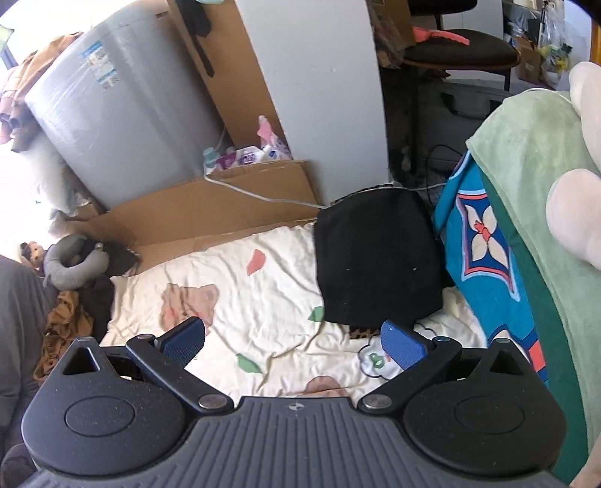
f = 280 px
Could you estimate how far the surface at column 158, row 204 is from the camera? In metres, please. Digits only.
0.820
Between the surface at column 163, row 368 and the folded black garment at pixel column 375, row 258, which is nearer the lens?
surface at column 163, row 368
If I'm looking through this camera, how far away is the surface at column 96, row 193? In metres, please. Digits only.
0.820
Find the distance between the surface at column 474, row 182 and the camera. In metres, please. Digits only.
0.418
